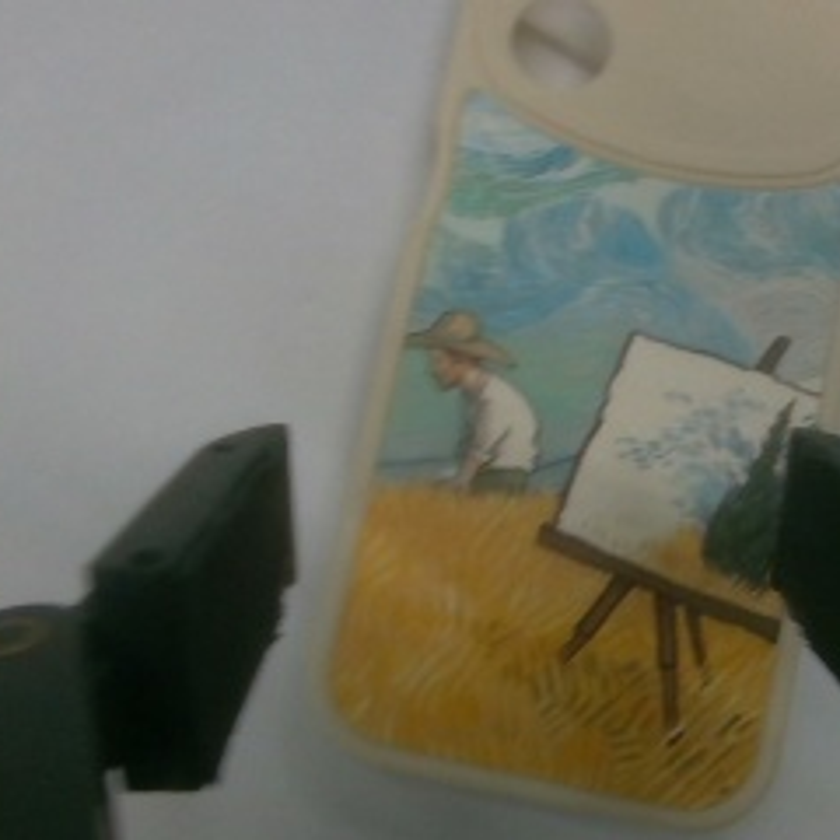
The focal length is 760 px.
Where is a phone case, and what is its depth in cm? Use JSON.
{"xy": [561, 656], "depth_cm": 12.4}
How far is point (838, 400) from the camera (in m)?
0.134
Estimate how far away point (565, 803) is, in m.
0.124
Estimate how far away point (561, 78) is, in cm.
13.9
